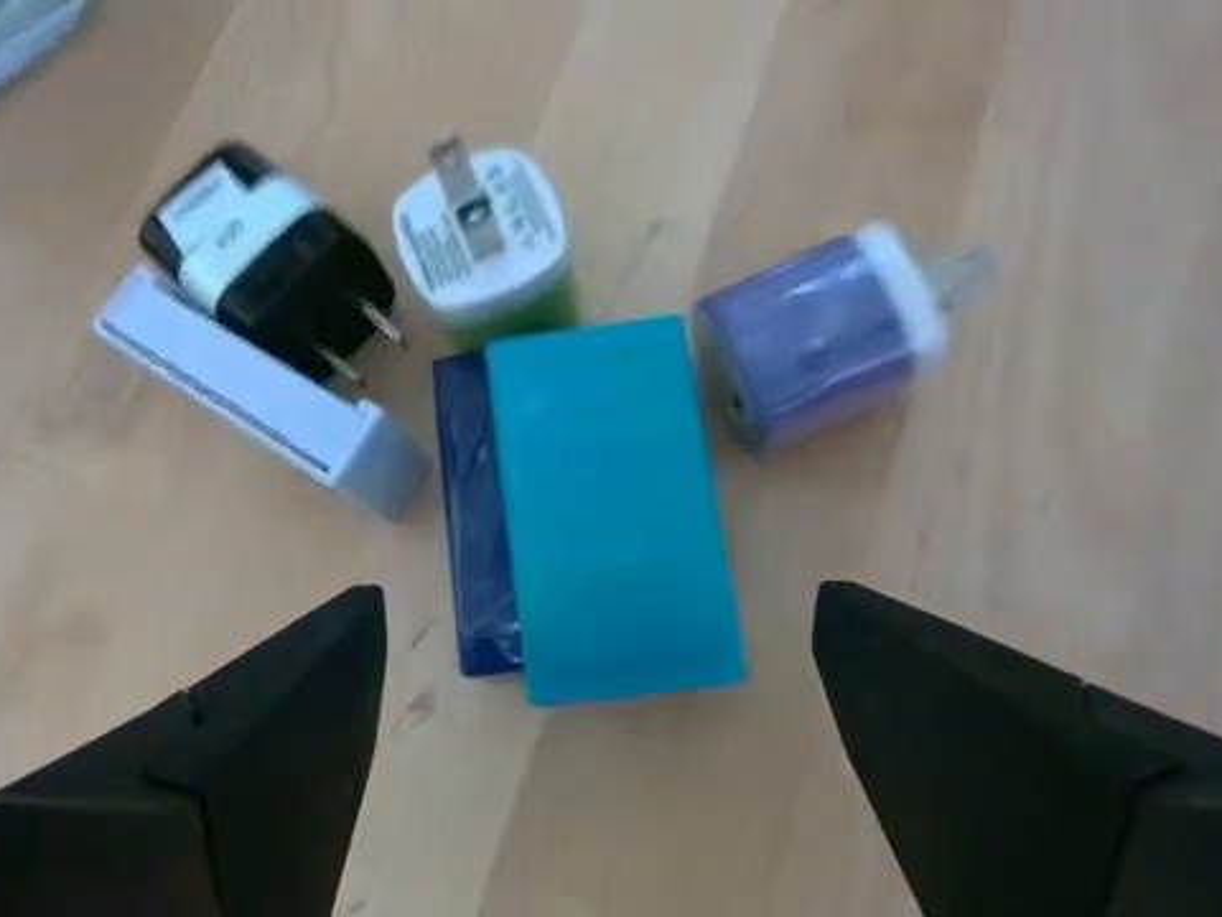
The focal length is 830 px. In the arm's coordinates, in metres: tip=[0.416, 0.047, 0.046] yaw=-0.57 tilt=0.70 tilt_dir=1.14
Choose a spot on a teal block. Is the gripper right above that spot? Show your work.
Teal block: at (612, 508)
Going straight down, the gripper lands at: (603, 636)
Gap right in the image ≈ 0.002 m
Gap up in the image ≈ 0.020 m
Image right, in the arm's axes = (cos(yaw), sin(yaw)) = (cos(-0.57), sin(-0.57)) = (0.842, -0.540)
Image up, in the arm's axes = (-sin(yaw), cos(yaw)) = (0.540, 0.842)
Move = gap right · image right + gap up · image up = 0.002 · (0.842, -0.540) + 0.020 · (0.540, 0.842) = (0.012, 0.016) m
Goal = tip + move = (0.416, 0.047) + (0.012, 0.016) = (0.428, 0.063) m
Length of the move = √(0.012² + 0.016²) = 0.02000 m
Lined up (within 0.02 m)? 0.02000 ≥ 0.02, so no
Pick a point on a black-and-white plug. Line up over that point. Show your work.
Black-and-white plug: at (266, 250)
Going straight down, the gripper lands at: (603, 636)
Gap right in the image ≈ -0.061 m
Gap up in the image ≈ 0.074 m
Image right, in the arm's axes = (cos(yaw), sin(yaw)) = (cos(-0.57), sin(-0.57)) = (0.842, -0.540)
Image up, in the arm's axes = (-sin(yaw), cos(yaw)) = (0.540, 0.842)
Move = gap right · image right + gap up · image up = -0.061 · (0.842, -0.540) + 0.074 · (0.540, 0.842) = (-0.011, 0.095) m
Goal = tip + move = (0.416, 0.047) + (-0.011, 0.095) = (0.405, 0.142) m
Length of the move = √((-0.011)² + 0.095²) = 0.096 m
Lined up before the move (within 0.02 m)? 0.096 ≥ 0.02, so no
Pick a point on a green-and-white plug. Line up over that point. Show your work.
Green-and-white plug: at (487, 233)
Going straight down, the gripper lands at: (603, 636)
Gap right in the image ≈ -0.017 m
Gap up in the image ≈ 0.070 m
Image right, in the arm's axes = (cos(yaw), sin(yaw)) = (cos(-0.57), sin(-0.57)) = (0.842, -0.540)
Image up, in the arm's axes = (-sin(yaw), cos(yaw)) = (0.540, 0.842)
Move = gap right · image right + gap up · image up = -0.017 · (0.842, -0.540) + 0.070 · (0.540, 0.842) = (0.023, 0.068) m
Goal = tip + move = (0.416, 0.047) + (0.023, 0.068) = (0.439, 0.115) m
Length of the move = √(0.023² + 0.068²) = 0.072 m
Lined up before the move (within 0.02 m)? 0.072 ≥ 0.02, so no
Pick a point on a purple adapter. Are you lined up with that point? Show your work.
Purple adapter: at (815, 352)
Going straight down, the gripper lands at: (603, 636)
Gap right in the image ≈ 0.038 m
Gap up in the image ≈ 0.047 m
Image right, in the arm's axes = (cos(yaw), sin(yaw)) = (cos(-0.57), sin(-0.57)) = (0.842, -0.540)
Image up, in the arm's axes = (-sin(yaw), cos(yaw)) = (0.540, 0.842)
Move = gap right · image right + gap up · image up = 0.038 · (0.842, -0.540) + 0.047 · (0.540, 0.842) = (0.057, 0.019) m
Goal = tip + move = (0.416, 0.047) + (0.057, 0.019) = (0.473, 0.066) m
Length of the move = √(0.057² + 0.019²) = 0.060 m
Lined up (within 0.02 m)? 0.060 ≥ 0.02, so no
